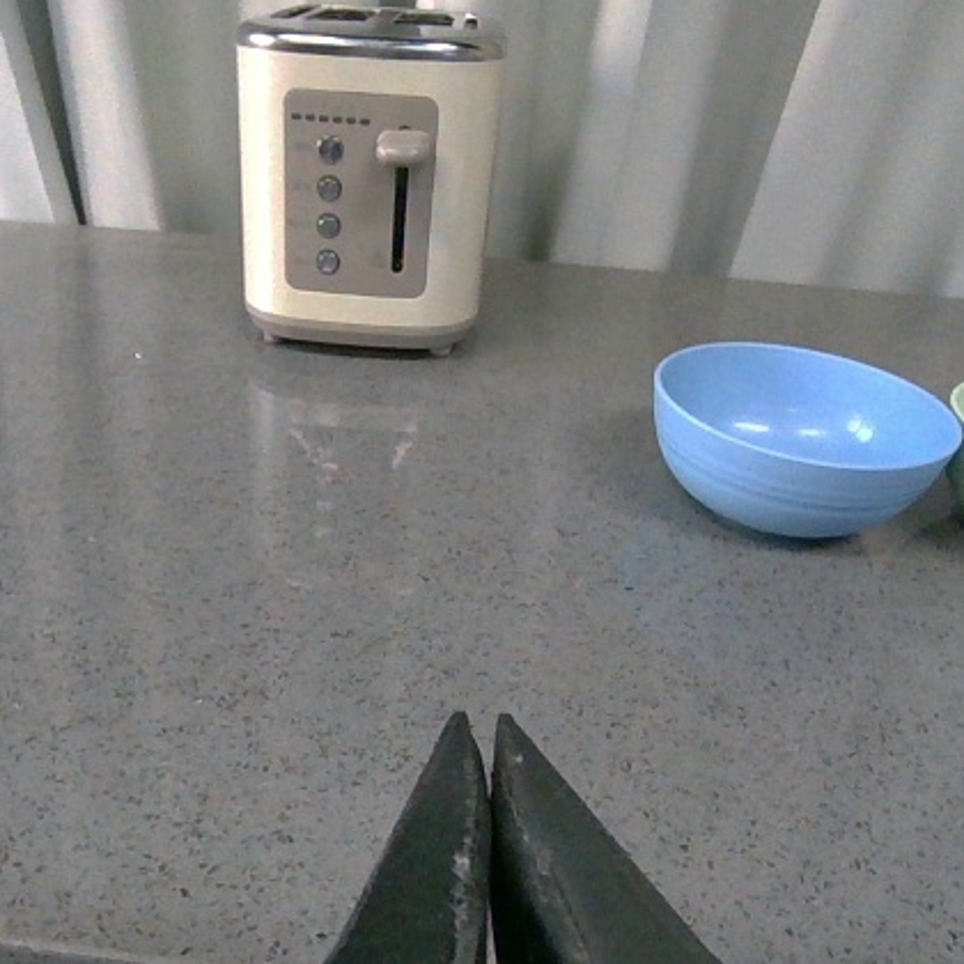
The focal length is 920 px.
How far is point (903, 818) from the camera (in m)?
0.281
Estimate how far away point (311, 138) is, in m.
0.497
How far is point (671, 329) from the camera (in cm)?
66.5
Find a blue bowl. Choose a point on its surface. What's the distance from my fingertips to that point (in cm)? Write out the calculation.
Where the fingertips would meet: pixel (463, 748), depth ≈ 10.2 cm
Blue bowl: pixel (774, 473), depth ≈ 37.0 cm
Ahead = object depth - fingertip depth = 37.0 - 10.2 = 26.8 cm
Right of the fingertips ≈ 15.0 cm
Down from the fingertips ≈ -5.4 cm
Straight-line distance = √(ahead² + right² + down²) = √(26.8² + 15.0² + (-5.4)²) = 31.2 cm
